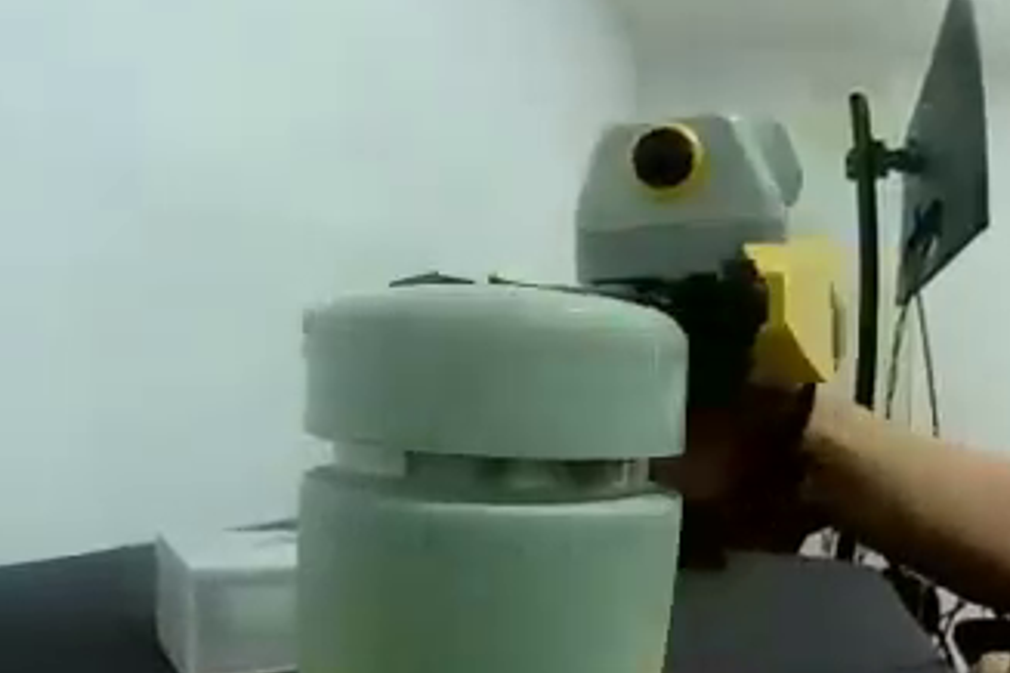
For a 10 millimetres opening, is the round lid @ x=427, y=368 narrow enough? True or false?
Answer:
false
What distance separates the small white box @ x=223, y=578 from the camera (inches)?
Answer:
11.9 inches
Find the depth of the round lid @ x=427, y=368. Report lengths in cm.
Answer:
7.6 centimetres
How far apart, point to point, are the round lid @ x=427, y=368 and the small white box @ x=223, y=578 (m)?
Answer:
0.267 metres
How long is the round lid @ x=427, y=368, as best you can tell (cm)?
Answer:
5.1 centimetres
